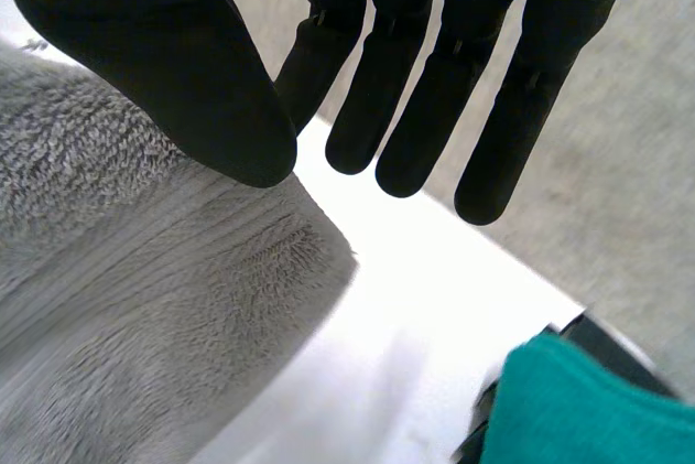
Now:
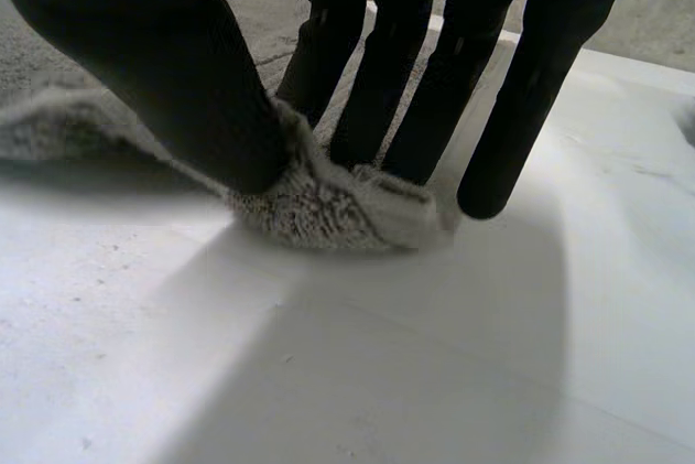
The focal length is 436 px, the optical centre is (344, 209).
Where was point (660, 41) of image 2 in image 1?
[552, 264]
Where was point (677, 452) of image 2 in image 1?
out of view
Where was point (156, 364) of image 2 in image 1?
out of view
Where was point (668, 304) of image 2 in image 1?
out of view
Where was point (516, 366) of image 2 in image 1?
out of view
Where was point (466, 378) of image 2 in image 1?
out of view
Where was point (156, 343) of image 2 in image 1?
out of view
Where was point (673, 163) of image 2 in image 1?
[442, 429]
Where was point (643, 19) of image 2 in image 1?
[544, 244]
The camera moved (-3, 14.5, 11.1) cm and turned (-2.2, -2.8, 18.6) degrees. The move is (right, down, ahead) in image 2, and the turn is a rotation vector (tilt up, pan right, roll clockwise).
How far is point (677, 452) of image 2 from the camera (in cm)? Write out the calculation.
Same point in image 1: out of view, so can't triangulate
Estimated depth: about 9.3 cm
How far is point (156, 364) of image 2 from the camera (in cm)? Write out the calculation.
Same point in image 1: out of view, so can't triangulate
Estimated depth: about 9.0 cm
